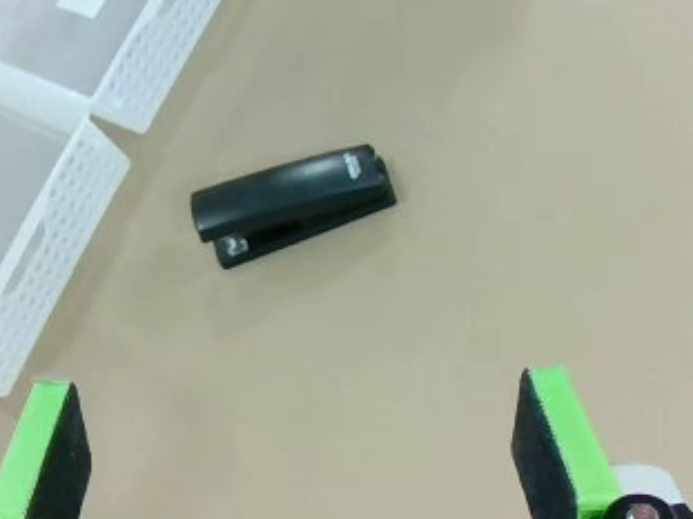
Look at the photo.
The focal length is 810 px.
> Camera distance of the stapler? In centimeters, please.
~46.3 centimeters.
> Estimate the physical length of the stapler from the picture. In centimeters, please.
~11.6 centimeters.
